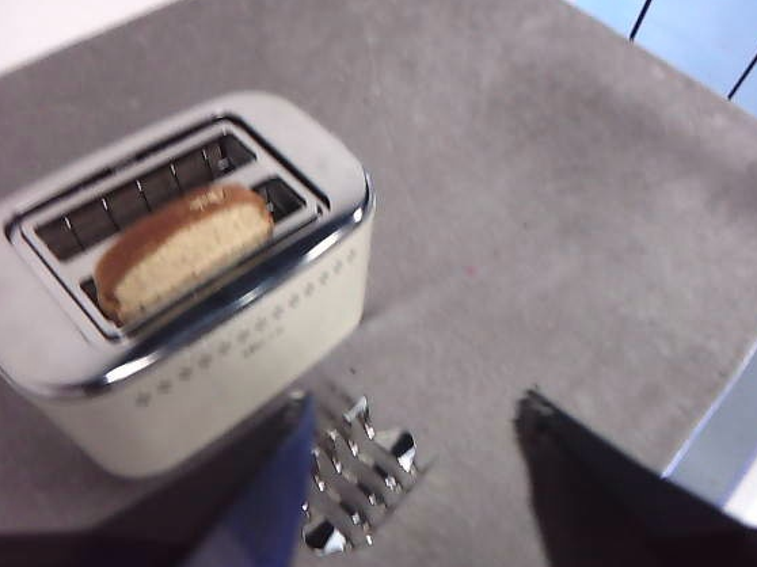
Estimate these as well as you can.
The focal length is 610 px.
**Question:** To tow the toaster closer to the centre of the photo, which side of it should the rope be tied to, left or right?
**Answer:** right

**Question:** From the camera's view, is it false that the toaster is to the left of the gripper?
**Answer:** no

